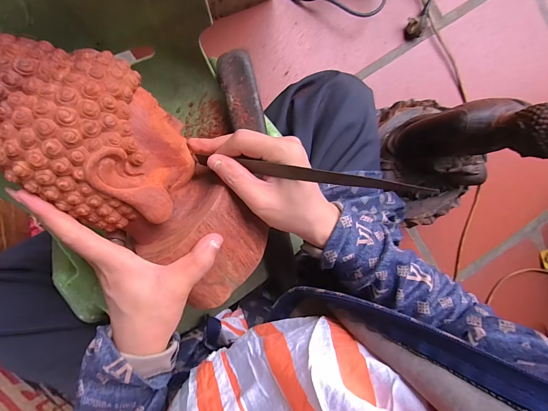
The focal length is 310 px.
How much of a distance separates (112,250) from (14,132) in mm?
95

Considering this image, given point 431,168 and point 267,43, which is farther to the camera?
point 267,43

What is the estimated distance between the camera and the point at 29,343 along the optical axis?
40.1 cm

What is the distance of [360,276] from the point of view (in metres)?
0.295

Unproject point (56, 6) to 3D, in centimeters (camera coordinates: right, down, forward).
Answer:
(-14.7, -13.4, 20.7)

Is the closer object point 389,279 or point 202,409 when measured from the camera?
point 202,409

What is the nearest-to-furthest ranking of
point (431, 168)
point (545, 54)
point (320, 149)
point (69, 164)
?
point (69, 164) → point (320, 149) → point (431, 168) → point (545, 54)

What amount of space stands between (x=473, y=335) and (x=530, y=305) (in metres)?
0.715

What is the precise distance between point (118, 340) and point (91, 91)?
7.20 inches

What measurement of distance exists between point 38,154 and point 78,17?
0.366 ft

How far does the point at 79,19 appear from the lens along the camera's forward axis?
22.6 centimetres

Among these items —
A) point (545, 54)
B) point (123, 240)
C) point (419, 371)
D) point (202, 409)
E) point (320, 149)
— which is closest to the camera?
point (419, 371)

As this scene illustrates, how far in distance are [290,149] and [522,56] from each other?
716 mm

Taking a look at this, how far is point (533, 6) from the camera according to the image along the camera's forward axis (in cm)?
63.5

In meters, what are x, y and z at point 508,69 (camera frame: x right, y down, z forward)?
(0.506, -0.292, 0.662)

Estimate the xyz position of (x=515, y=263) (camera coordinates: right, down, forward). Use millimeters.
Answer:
(563, 135, 718)

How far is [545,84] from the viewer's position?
0.661m

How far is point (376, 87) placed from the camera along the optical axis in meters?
0.638

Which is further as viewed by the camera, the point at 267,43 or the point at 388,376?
the point at 267,43

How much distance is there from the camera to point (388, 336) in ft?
0.659

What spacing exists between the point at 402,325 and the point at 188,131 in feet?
1.020

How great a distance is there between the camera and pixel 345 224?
0.886 ft

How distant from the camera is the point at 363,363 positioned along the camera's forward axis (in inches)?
7.75
